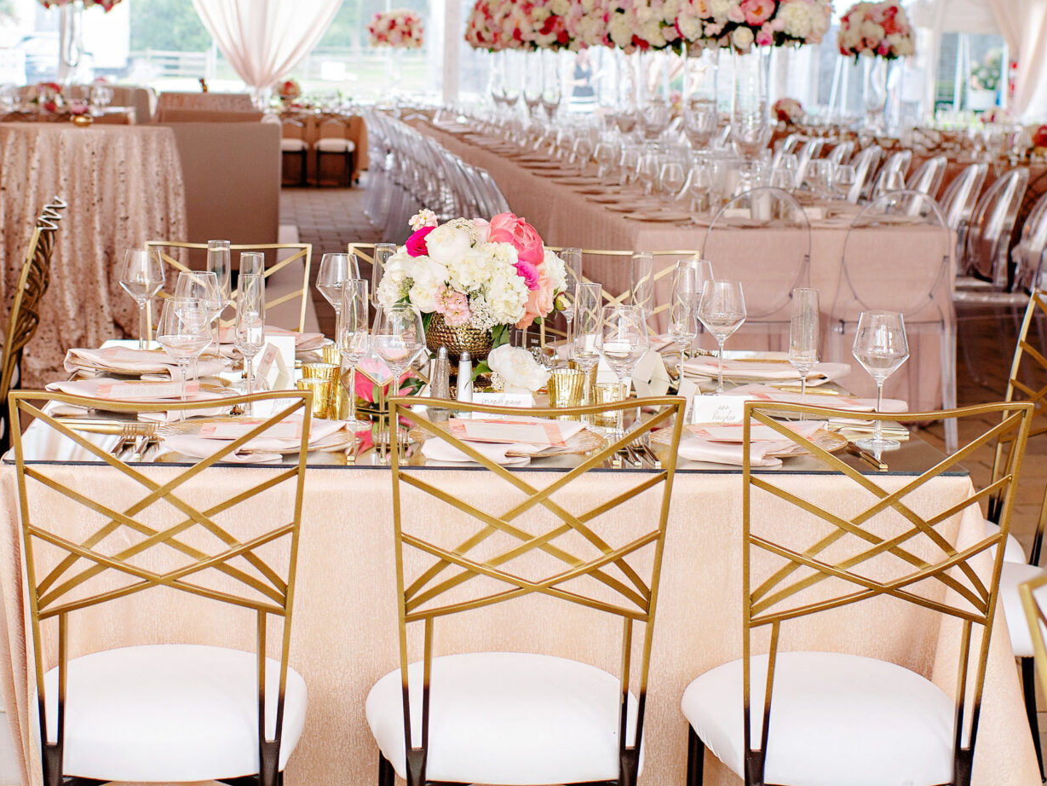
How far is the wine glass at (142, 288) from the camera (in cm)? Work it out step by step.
Edge pixels: (162, 258), (141, 344)
Physical size ≈ 18.4 cm
Apparent size = sqrt((162 - 141)^2 + (344 - 258)^2) = 89 px
Focal length ≈ 1740 px
Depth = focal length * physical size / apparent size = 1740 * 18.4 / 89 = 359.7 cm
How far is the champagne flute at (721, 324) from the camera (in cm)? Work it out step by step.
Edge pixels: (736, 282), (720, 390)
Physical size ≈ 21.0 cm
Apparent size = sqrt((736 - 720)^2 + (390 - 282)^2) = 109 px
Depth = focal length * physical size / apparent size = 1740 * 21.0 / 109 = 335.2 cm
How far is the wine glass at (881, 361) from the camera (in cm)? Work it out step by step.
Edge pixels: (874, 311), (894, 447)
Physical size ≈ 24.1 cm
Apparent size = sqrt((894 - 874)^2 + (447 - 311)^2) = 137 px
Depth = focal length * physical size / apparent size = 1740 * 24.1 / 137 = 306.1 cm
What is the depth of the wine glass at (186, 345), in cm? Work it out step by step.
Edge pixels: (165, 299), (184, 399)
Physical size ≈ 18.6 cm
Apparent size = sqrt((184 - 165)^2 + (399 - 299)^2) = 102 px
Depth = focal length * physical size / apparent size = 1740 * 18.6 / 102 = 317.3 cm
